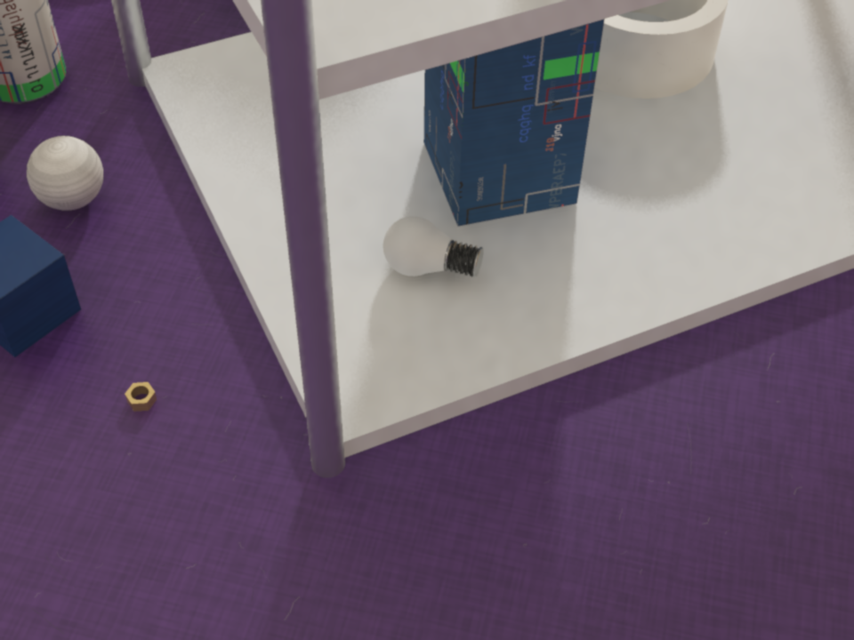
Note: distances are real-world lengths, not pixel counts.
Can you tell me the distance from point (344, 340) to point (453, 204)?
106 mm

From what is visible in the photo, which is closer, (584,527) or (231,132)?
(584,527)

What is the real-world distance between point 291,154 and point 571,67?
0.751ft

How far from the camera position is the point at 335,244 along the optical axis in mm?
667

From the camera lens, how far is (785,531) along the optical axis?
1.876 ft

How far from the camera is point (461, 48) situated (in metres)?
0.43

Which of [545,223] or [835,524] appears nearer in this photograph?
[835,524]

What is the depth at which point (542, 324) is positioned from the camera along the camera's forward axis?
2.076 ft

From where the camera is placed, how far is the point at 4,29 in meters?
0.71

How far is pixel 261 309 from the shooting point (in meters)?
0.64

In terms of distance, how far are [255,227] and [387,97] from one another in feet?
0.43

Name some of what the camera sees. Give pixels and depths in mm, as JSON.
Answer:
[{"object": "nut", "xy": [140, 390], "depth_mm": 616}, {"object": "ball", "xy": [65, 172], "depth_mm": 670}]

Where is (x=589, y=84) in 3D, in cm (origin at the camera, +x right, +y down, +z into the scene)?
(8.3, -12.0, 62.2)

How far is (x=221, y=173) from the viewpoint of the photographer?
2.304 ft

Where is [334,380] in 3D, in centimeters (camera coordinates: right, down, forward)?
(-4.1, 2.7, 53.3)

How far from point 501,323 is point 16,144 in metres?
0.32

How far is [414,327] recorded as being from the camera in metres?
0.63
